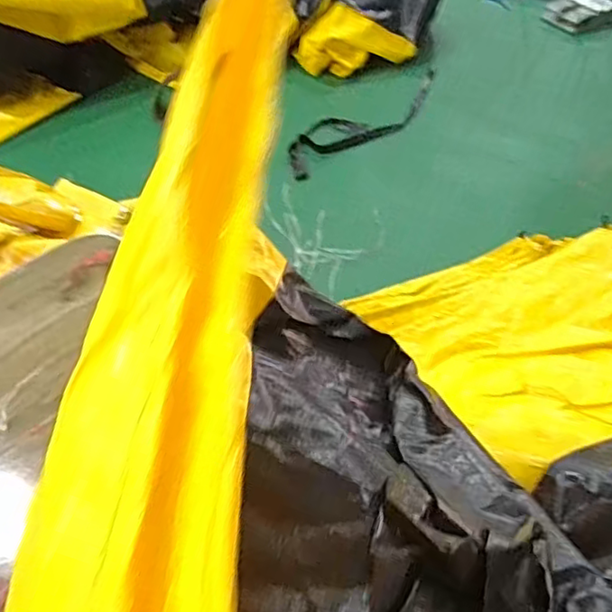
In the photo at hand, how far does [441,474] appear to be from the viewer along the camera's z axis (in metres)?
0.616

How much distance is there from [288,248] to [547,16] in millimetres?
1635

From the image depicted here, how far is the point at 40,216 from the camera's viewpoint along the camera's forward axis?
49.73 inches

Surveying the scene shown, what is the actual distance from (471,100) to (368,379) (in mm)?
1504

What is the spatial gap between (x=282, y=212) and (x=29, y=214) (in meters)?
0.602

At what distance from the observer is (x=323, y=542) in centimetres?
48.6

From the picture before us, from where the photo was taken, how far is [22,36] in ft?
6.491

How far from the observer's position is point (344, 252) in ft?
4.919

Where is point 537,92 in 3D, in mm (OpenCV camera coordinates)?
(755, -696, 2005)

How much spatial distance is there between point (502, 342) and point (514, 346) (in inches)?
0.92

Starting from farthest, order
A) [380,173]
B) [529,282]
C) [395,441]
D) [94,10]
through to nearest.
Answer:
[94,10], [380,173], [529,282], [395,441]

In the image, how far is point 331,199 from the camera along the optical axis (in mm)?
1647

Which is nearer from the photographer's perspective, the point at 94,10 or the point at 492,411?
the point at 492,411

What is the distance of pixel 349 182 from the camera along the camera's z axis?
1.705 metres

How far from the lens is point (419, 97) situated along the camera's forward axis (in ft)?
6.580

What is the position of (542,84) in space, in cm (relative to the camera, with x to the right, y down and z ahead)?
(78.3, -73.5, 204.0)

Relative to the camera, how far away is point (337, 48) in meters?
2.103

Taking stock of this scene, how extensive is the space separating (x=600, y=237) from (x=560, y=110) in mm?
907

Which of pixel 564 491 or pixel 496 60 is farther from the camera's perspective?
pixel 496 60

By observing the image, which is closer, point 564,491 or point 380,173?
point 564,491

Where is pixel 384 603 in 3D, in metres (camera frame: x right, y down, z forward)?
(0.055, 0.207, 0.427)

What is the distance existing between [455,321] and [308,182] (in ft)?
2.372

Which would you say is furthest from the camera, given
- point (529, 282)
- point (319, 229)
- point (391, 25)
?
point (391, 25)
